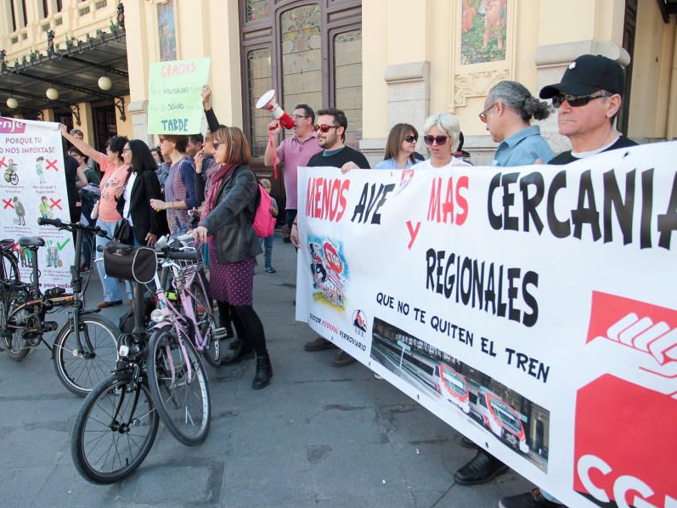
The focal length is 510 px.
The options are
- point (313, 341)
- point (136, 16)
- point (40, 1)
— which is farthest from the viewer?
point (40, 1)

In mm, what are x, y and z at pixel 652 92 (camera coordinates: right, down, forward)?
(5249, -2704, 8692)

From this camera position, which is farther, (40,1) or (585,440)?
(40,1)

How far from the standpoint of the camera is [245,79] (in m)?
10.1

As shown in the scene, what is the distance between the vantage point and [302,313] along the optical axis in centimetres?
431

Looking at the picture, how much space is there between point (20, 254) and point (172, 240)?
8.45 feet

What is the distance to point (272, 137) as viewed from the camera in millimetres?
4919

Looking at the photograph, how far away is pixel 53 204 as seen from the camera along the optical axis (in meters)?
5.31

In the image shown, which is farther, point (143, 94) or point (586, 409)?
point (143, 94)

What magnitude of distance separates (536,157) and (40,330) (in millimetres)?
3771

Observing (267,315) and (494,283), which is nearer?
(494,283)

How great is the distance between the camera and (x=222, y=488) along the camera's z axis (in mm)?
2601

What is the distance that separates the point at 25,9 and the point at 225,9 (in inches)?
596

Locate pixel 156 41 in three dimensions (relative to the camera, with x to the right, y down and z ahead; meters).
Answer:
(-3.94, -4.60, 10.97)

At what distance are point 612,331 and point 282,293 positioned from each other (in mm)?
4699

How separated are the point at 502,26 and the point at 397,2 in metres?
1.58

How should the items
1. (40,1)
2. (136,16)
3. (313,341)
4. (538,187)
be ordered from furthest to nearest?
(40,1) → (136,16) → (313,341) → (538,187)

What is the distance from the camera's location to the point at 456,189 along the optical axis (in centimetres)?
252

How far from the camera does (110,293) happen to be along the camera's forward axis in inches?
220

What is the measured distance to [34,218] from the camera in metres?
5.39

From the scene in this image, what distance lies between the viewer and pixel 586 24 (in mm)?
5983

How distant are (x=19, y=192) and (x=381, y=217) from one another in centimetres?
433

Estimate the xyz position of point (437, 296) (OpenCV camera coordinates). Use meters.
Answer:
(0.51, 0.22, 2.64)
